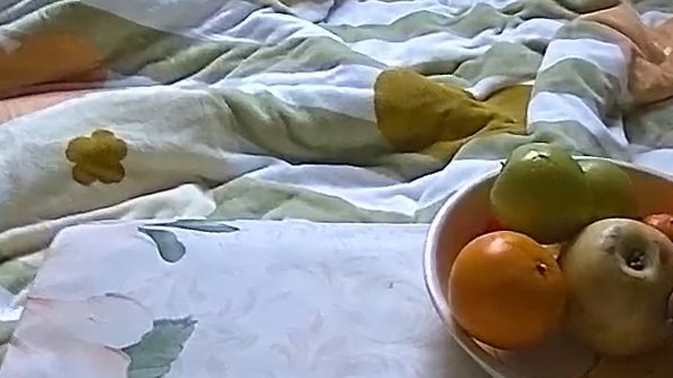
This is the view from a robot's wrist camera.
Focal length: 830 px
Query: Before I do anything, I need to know how wide the big orange at (x=506, y=282) is.
Result: 5.4 centimeters
Query: The big orange at (x=506, y=282) — depth?
Result: 37.3 centimeters
